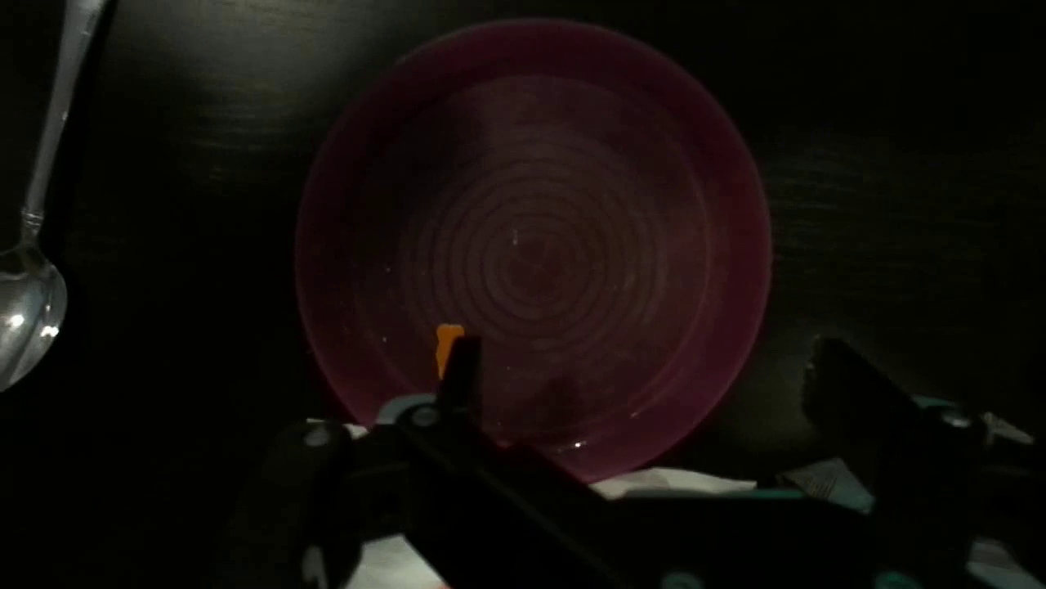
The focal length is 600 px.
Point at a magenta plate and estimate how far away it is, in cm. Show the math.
Pixel: (530, 148)
Edges: (306, 182), (766, 297)
Apparent size = √((766 - 306)² + (297 - 182)²) = 474 px
True size ≈ 19.6 cm
Distance = focal length × true size / apparent size = 600 × 19.6 / 474 = 24.8 cm
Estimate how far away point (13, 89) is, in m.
0.222
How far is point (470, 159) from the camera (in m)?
0.242
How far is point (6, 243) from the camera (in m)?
0.231
